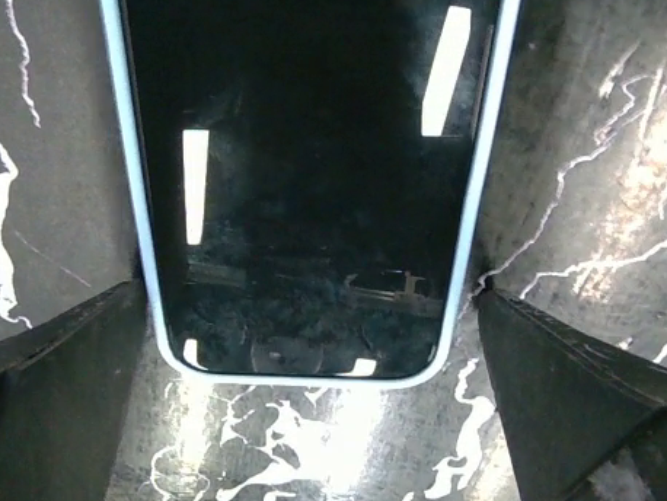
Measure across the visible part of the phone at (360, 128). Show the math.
Physical span ≈ 7.5 cm
Endpoints: (121, 128), (494, 128)
Apparent span = 494 - 121 = 373 px
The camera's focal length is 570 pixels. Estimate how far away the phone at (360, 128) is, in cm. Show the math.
Depth = focal length * physical span / apparent span = 570 * 7.5 / 373 = 11.5 cm
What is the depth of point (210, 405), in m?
0.176
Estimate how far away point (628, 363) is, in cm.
9.4
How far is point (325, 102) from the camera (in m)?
0.112
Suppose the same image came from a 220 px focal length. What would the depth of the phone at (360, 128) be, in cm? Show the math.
Depth = focal length * physical span / apparent span = 220 * 7.5 / 373 = 4.4 cm
